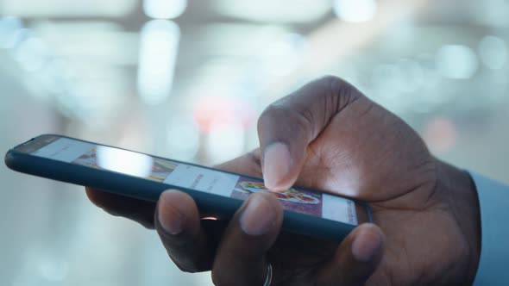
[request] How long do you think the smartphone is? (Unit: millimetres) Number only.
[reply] 145
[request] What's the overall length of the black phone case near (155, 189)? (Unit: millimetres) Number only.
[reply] 142
